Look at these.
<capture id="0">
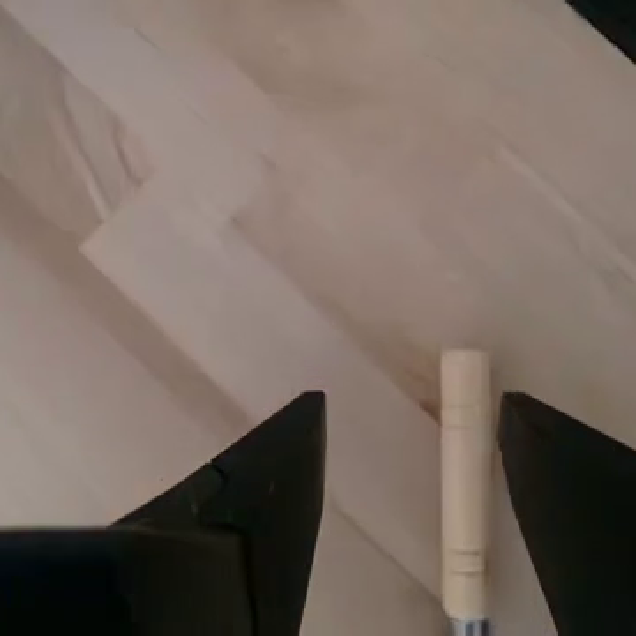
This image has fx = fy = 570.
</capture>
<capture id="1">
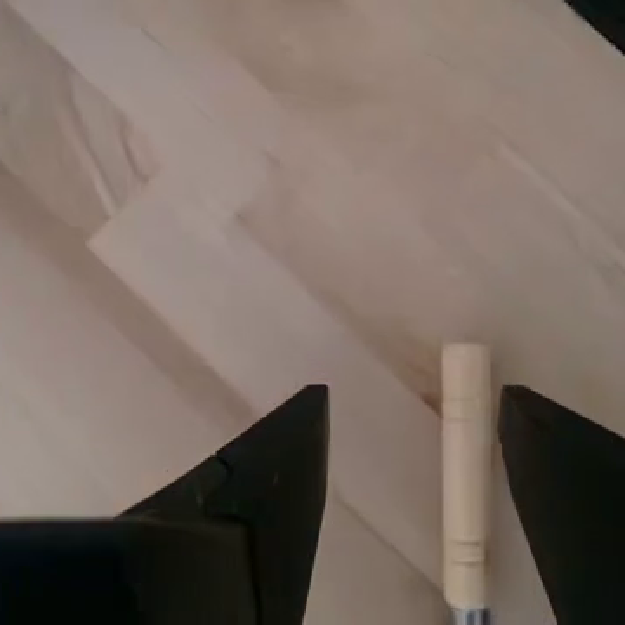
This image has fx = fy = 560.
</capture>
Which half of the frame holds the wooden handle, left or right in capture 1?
right
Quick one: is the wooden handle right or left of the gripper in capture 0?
right
